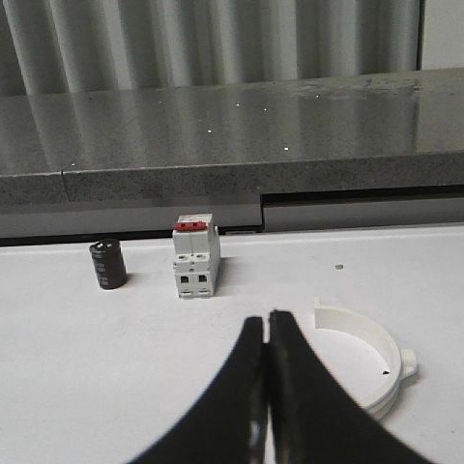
What would the black cylinder measure tip to tip? Roughly is fine. In real life, the black cylinder is about 0.05 m long.
how far away is the black cylinder from the camera in this shot
Roughly is fine. In camera coordinates, the black cylinder has a depth of 0.49 m.
